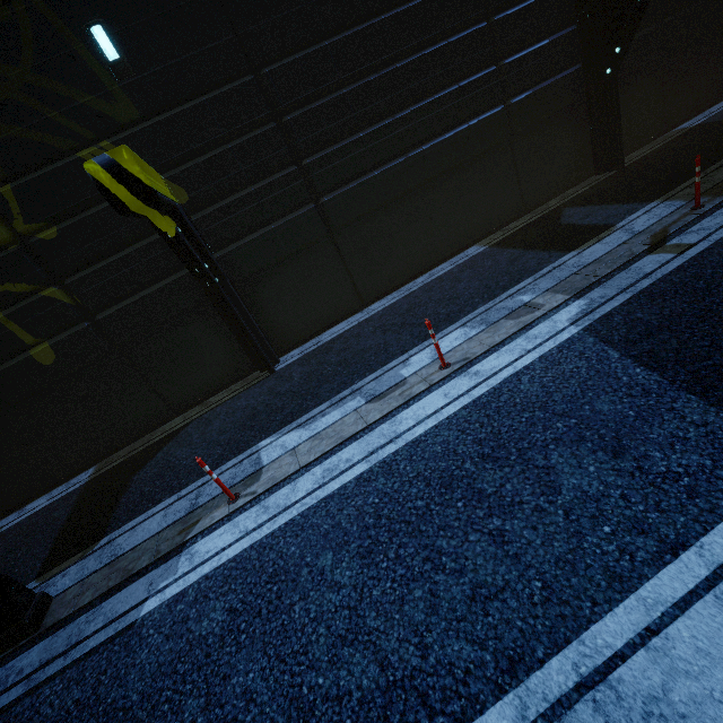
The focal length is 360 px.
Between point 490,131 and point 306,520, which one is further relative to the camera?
point 490,131

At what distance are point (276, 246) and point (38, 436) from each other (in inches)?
293

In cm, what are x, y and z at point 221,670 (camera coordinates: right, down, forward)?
(-139, 309, 361)

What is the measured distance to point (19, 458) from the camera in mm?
8852

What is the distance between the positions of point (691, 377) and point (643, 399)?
58 centimetres

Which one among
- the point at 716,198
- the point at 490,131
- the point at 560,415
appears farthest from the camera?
the point at 490,131

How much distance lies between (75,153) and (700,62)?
18.5m

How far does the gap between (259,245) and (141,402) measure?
508 centimetres

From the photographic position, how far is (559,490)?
12.0ft

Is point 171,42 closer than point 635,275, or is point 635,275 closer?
point 635,275

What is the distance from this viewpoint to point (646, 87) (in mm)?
11453

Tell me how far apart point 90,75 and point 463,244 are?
31.3 ft

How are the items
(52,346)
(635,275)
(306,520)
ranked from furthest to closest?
1. (52,346)
2. (635,275)
3. (306,520)

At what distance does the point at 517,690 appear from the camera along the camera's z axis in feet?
8.52

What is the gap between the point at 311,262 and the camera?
970cm

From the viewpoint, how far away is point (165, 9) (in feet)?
23.5

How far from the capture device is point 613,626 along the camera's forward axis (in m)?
2.66

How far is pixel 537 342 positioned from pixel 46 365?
33.7 ft

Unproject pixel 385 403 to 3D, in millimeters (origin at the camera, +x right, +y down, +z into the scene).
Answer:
(412, 718, 6129)

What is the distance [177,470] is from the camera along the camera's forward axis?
730 cm

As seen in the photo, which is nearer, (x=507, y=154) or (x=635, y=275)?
(x=635, y=275)

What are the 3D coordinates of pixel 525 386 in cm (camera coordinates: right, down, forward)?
(231, 36, 509)

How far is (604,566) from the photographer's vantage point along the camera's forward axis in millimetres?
2986
